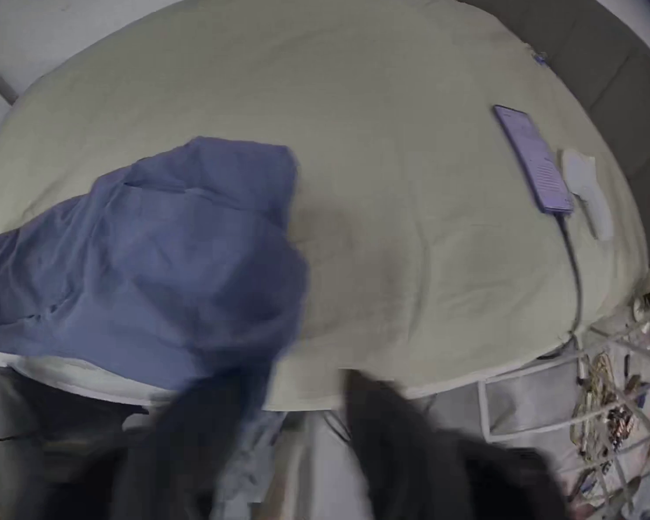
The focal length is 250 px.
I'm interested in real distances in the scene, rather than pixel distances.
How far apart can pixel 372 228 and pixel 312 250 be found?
51mm

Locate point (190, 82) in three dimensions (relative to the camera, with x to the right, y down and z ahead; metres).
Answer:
(-0.170, -0.239, 0.241)

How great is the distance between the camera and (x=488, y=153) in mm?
228

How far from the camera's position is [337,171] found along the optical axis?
20.5 cm

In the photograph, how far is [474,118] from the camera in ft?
0.795

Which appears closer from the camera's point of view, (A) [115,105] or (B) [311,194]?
(B) [311,194]

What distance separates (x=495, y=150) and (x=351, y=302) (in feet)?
0.804

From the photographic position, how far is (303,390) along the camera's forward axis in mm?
160

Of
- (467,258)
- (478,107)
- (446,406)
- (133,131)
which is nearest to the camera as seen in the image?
(467,258)

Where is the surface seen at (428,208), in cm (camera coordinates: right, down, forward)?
(8.9, -4.4, 20.1)

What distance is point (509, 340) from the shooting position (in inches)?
6.99

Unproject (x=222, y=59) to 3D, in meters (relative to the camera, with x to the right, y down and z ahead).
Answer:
(-0.136, -0.289, 0.258)

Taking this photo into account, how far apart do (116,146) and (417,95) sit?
364mm

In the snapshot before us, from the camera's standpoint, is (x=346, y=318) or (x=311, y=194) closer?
(x=346, y=318)

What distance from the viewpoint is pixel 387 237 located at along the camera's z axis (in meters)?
0.191

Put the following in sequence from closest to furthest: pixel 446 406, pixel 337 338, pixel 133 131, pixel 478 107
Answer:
pixel 337 338
pixel 133 131
pixel 478 107
pixel 446 406

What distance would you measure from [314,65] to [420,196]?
21.8 centimetres

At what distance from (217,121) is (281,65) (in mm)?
122

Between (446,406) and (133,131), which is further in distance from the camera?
(446,406)

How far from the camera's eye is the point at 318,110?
0.745 feet

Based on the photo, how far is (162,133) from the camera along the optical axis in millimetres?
211

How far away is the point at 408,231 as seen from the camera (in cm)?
19.4

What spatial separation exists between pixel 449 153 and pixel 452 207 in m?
0.066
